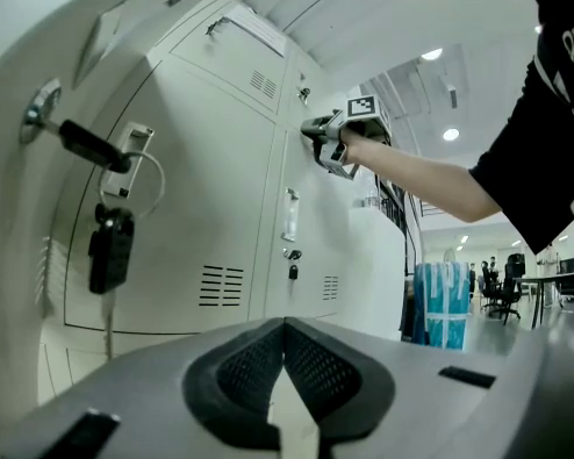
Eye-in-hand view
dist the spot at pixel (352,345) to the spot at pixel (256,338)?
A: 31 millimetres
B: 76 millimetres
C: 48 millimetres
C
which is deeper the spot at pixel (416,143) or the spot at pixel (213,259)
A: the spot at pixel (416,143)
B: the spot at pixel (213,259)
A
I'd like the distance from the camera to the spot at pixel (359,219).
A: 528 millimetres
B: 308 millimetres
A
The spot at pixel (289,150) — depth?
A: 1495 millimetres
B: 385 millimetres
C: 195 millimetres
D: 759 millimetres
B
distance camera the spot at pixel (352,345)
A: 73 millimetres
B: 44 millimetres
A
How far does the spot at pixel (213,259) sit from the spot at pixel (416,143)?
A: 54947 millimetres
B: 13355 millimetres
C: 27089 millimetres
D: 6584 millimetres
D
